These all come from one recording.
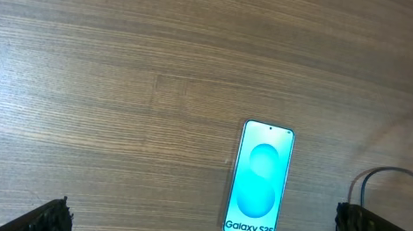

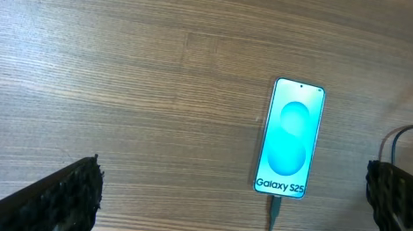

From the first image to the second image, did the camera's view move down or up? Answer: down
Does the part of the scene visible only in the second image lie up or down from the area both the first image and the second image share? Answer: down
